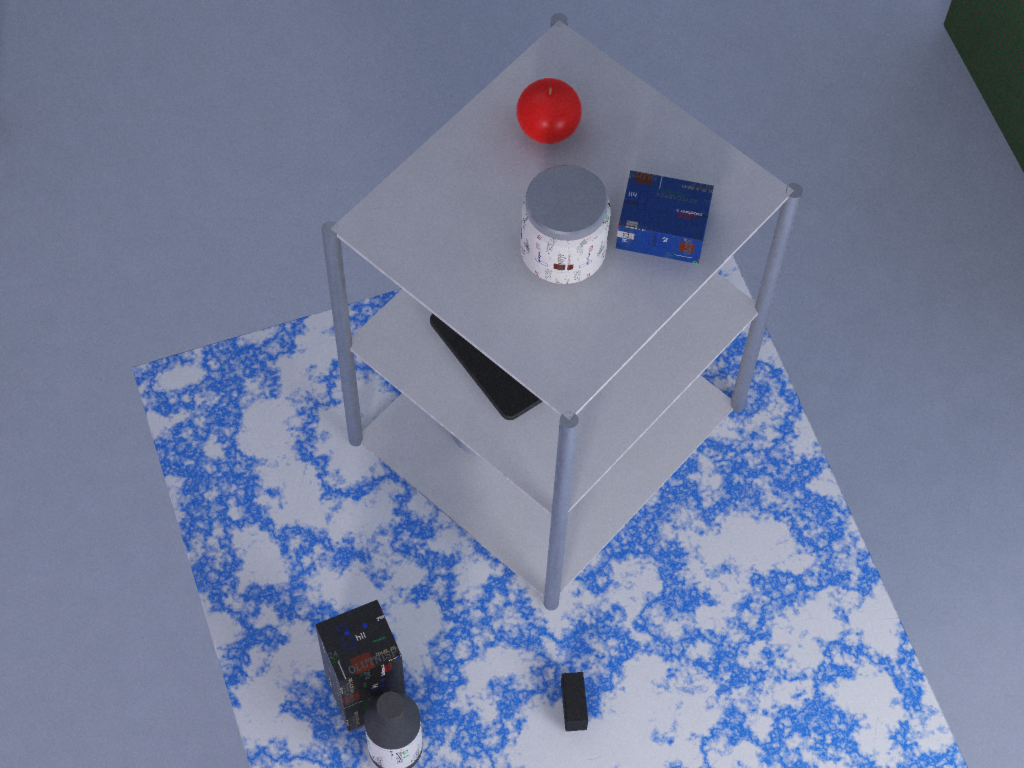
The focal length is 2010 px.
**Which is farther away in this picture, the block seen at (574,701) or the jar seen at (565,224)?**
the block

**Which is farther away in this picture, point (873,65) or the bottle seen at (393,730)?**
point (873,65)

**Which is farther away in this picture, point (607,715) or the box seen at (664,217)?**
point (607,715)

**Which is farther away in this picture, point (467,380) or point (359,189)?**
point (359,189)

